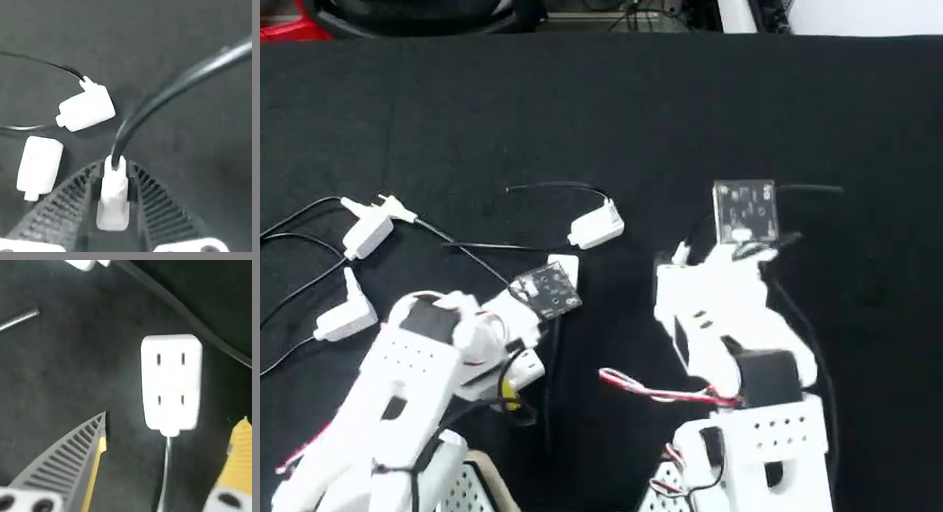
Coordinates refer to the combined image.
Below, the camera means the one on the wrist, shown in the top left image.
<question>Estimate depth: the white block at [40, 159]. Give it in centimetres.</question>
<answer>23.3 centimetres</answer>
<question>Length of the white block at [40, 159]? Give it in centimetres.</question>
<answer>5.8 centimetres</answer>
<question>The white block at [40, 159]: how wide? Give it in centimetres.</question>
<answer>3.4 centimetres</answer>
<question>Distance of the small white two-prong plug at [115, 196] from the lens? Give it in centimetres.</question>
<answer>11.7 centimetres</answer>
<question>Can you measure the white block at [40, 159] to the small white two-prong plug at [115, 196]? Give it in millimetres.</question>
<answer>141 millimetres</answer>
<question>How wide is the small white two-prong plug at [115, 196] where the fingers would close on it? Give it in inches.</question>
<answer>0.5 inches</answer>
